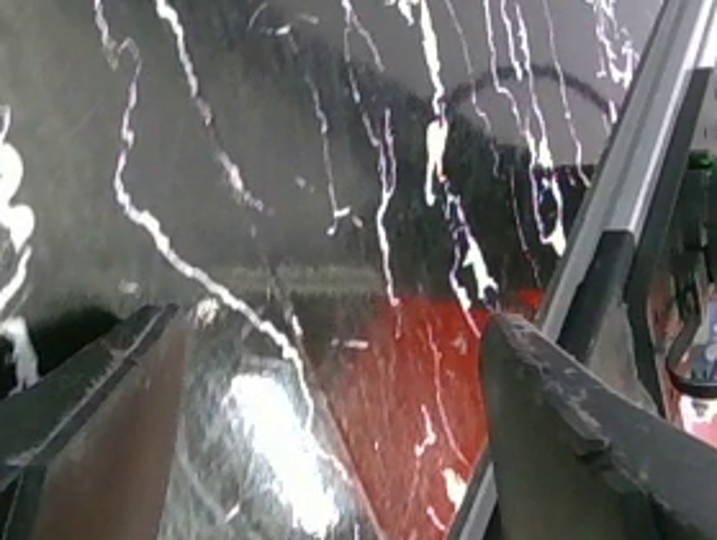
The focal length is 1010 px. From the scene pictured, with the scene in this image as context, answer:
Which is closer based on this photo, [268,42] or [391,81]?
[268,42]

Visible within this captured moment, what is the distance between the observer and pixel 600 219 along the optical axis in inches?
15.06

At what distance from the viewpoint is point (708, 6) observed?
546 millimetres

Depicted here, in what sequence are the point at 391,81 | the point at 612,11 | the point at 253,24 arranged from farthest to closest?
the point at 612,11 → the point at 391,81 → the point at 253,24

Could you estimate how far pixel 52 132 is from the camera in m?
0.135

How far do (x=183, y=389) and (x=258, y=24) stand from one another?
0.066 metres

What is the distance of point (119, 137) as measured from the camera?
0.481ft

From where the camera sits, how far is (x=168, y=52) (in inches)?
6.16

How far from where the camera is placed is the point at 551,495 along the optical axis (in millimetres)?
109

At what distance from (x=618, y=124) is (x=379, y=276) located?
224 mm

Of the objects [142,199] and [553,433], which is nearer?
[553,433]

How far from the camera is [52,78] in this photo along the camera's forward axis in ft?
0.444

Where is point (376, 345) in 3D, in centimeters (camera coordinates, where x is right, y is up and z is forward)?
(0.4, -1.6, 21.6)

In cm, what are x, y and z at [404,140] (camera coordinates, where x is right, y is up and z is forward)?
(1.0, 3.0, 22.9)

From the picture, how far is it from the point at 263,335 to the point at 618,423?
0.290ft

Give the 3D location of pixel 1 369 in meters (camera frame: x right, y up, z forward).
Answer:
(-0.046, -0.013, 0.128)

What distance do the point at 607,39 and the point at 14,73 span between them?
294mm

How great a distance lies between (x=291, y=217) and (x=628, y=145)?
0.262 metres

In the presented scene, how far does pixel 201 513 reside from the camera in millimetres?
165

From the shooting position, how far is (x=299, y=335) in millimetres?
190

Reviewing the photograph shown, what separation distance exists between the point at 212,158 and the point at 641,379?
27.4cm

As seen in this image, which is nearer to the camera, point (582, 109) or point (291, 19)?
point (291, 19)

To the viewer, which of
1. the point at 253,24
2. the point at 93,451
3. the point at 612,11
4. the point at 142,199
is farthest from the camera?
the point at 612,11
